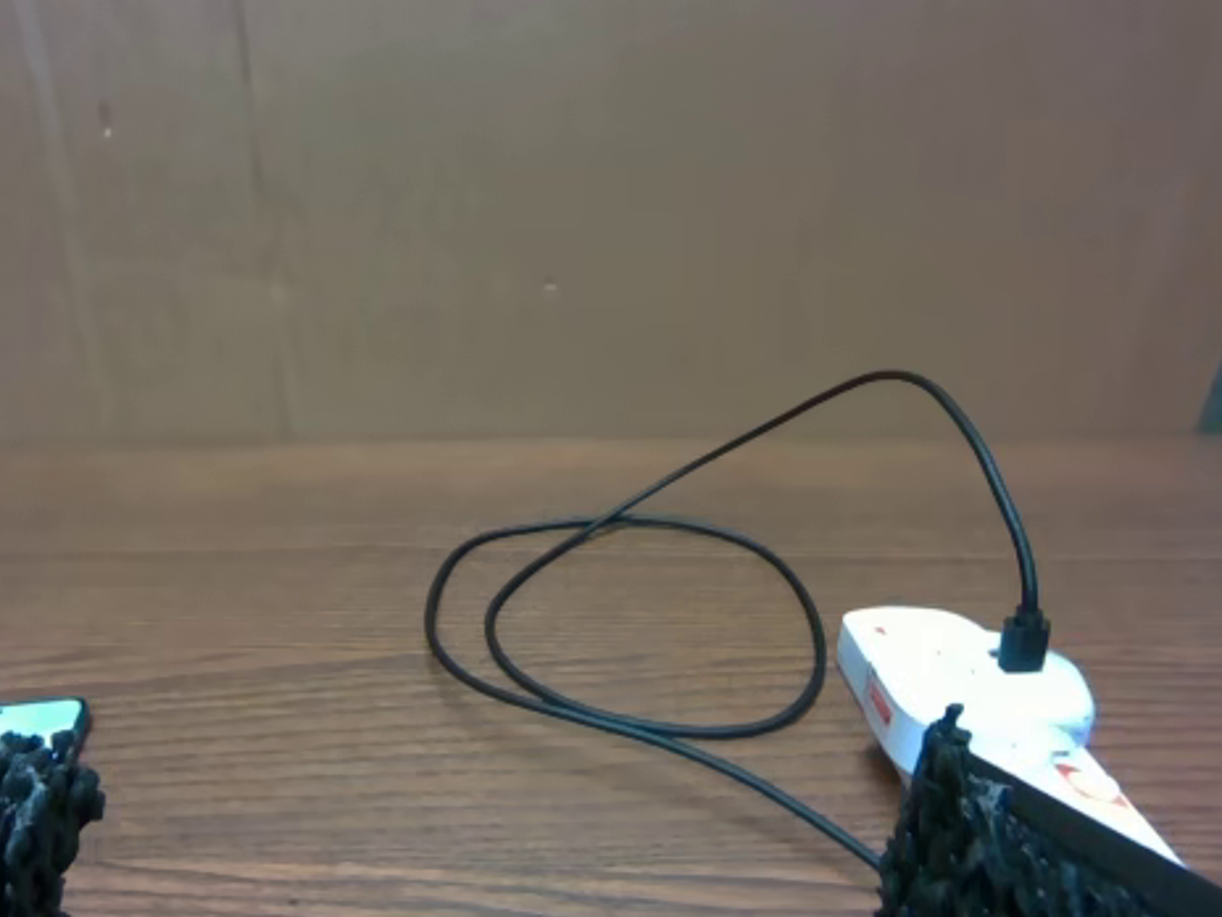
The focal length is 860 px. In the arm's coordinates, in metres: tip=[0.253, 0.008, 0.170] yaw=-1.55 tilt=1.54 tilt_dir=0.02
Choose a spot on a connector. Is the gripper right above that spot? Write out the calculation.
Connector: pixel (1023, 644)
Going straight down, the gripper lands: below the image
Offset right in the image ≈ 0.181 m
Offset up in the image ≈ 0.167 m
Image right, in the arm's axes = (cos(yaw), sin(yaw)) = (cos(-1.55), sin(-1.55)) = (0.021, -1.000)
Image up, in the arm's axes = (-sin(yaw), cos(yaw)) = (1.000, 0.021)
Move = offset right * image right + offset up * image up = 0.181 * (0.021, -1.000) + 0.167 * (1.000, 0.021) = (0.171, -0.177) m
Goal = tip + move = (0.253, 0.008) + (0.171, -0.177) = (0.424, -0.169) m
Distance to move = sqrt(0.171^2 + (-0.177)^2) = 0.246 m
Lined up (within 0.02 m)? 0.246 >= 0.02, so no
